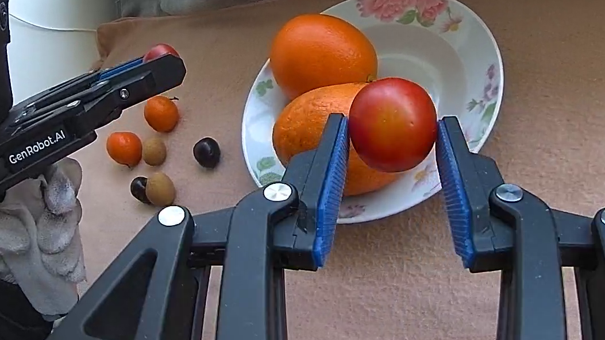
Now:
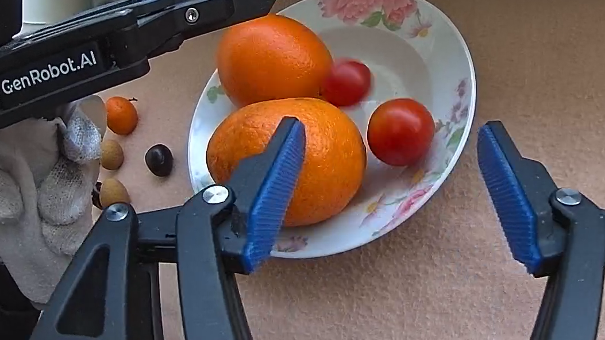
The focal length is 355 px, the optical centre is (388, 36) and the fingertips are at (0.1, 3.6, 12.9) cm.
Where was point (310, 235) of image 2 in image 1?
[367, 202]
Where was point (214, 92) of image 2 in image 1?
[262, 87]
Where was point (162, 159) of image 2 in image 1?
[210, 151]
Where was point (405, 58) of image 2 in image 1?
[439, 50]
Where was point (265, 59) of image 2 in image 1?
[318, 52]
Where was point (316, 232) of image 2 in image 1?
[372, 199]
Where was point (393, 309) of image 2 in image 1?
[440, 266]
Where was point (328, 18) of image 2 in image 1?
[367, 17]
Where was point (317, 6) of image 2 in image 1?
[356, 7]
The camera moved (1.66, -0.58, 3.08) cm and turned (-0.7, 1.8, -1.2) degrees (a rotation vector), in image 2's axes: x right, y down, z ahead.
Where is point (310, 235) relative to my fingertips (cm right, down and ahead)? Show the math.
Match in image 1: (367, 202)
Lens distortion: too large to triangulate
Depth by eye ≈ 13.9 cm
Right of the camera ≈ -3.5 cm
Down from the camera ≈ 9.0 cm
From the fingertips = (right, down, depth) - fingertips = (-3.5, 9.0, 13.9) - (0.1, 3.6, 12.9) = (-3.6, 5.4, 1.0) cm
Would the fingertips close on that exact spot? no
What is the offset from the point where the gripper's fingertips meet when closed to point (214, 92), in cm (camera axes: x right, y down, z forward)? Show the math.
Match in image 1: (262, 87)
Lens distortion: too large to triangulate
Depth by eye ≈ 22.3 cm
Right of the camera ≈ -12.1 cm
Down from the camera ≈ 3.9 cm
From the fingertips = (right, down, depth) - fingertips = (-12.1, 3.9, 22.3) - (0.1, 3.6, 12.9) = (-12.2, 0.3, 9.4) cm
Would the fingertips close on that exact spot? no
